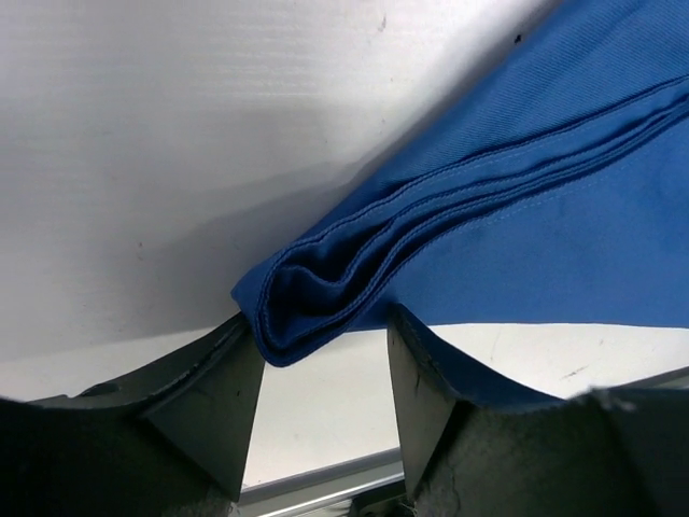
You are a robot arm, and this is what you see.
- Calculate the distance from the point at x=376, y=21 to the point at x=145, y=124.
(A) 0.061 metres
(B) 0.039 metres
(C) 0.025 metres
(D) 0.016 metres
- A
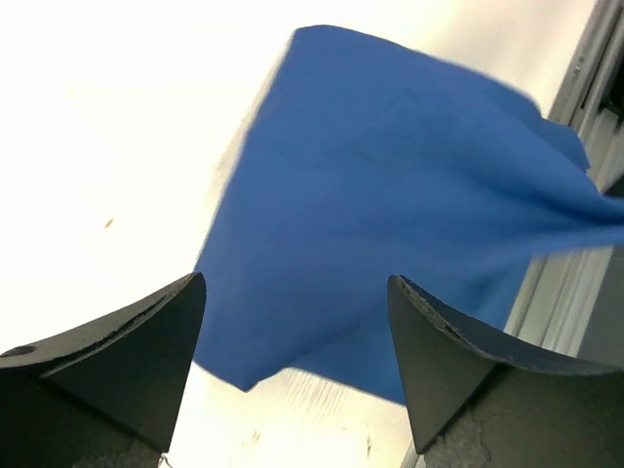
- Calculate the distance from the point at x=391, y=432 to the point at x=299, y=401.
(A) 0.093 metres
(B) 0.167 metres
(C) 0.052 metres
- A
